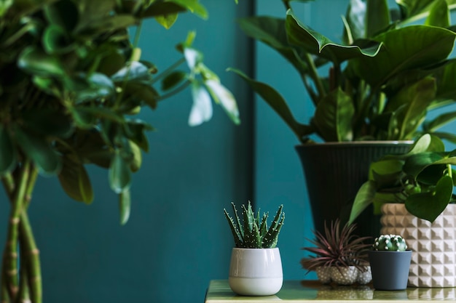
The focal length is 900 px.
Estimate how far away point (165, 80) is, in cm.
116.9
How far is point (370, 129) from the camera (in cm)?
173.4
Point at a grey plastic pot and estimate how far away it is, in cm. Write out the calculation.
Location: (390, 269)
Edge pixels: (378, 251), (402, 289)
Span in pixels = √((402 − 378)² + (289 − 251)²) = 45 px
Physical span ≈ 7.6 cm
Depth = focal length × physical span ÷ span in pixels = 900 × 7.6 ÷ 45 = 152.0 cm
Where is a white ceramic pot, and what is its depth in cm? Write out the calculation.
Location: (256, 272)
Edge pixels: (229, 271), (282, 272)
Span in pixels = √((282 − 229)² + (272 − 271)²) = 53 px
Physical span ≈ 8.5 cm
Depth = focal length × physical span ÷ span in pixels = 900 × 8.5 ÷ 53 = 144.3 cm
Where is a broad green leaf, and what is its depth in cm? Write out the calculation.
Location: (324, 43)
Edge pixels: (286, 30), (374, 56)
Span in pixels = √((374 − 286)² + (56 − 30)²) = 92 px
Physical span ≈ 15.8 cm
Depth = focal length × physical span ÷ span in pixels = 900 × 15.8 ÷ 92 = 154.6 cm
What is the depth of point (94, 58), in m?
1.106
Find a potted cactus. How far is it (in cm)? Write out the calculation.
Location: (255, 253)
Edge pixels: (249, 201), (257, 295)
Span in pixels = √((257 − 249)² + (295 − 201)²) = 94 px
Physical span ≈ 15.3 cm
Depth = focal length × physical span ÷ span in pixels = 900 × 15.3 ÷ 94 = 146.5 cm
